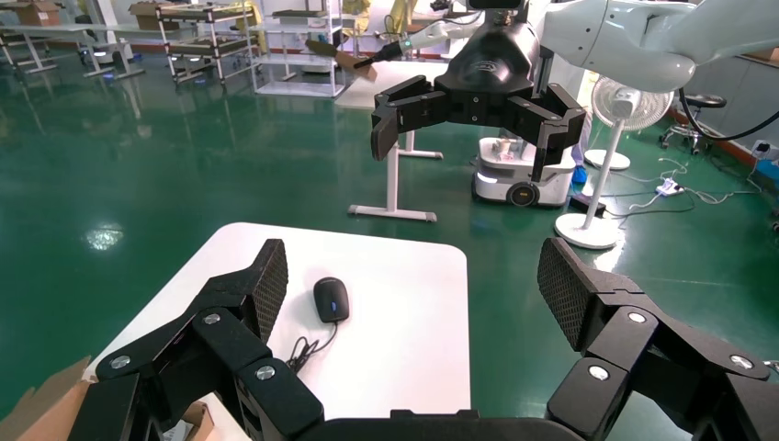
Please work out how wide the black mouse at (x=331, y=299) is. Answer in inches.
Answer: Roughly 2.1 inches
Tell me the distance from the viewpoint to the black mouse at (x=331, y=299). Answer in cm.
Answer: Roughly 64.2 centimeters
